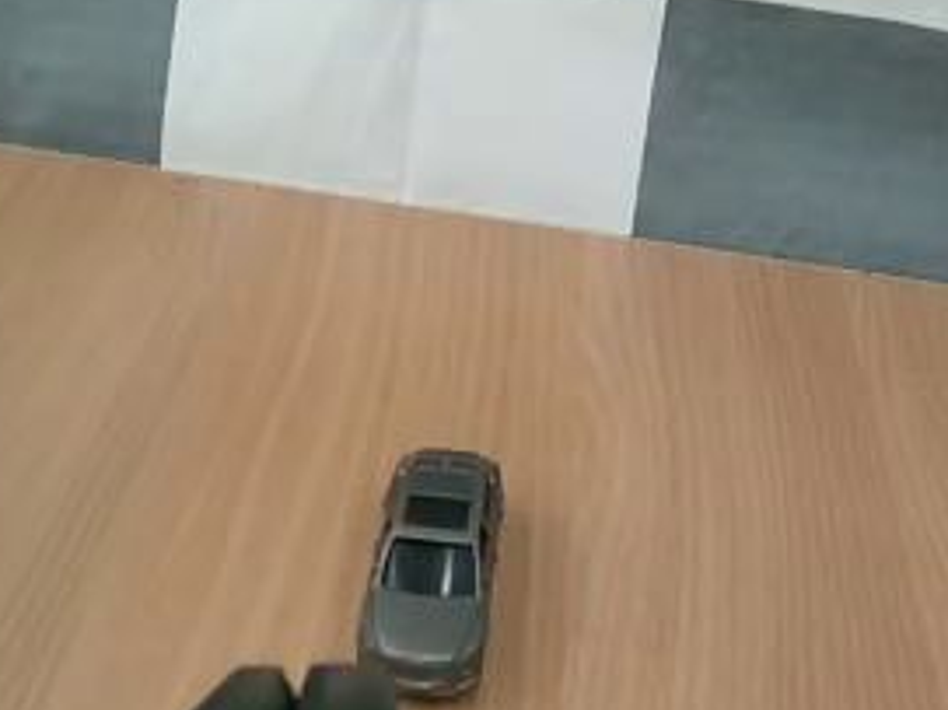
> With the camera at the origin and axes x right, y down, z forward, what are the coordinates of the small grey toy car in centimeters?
(-0.7, 5.6, 27.6)
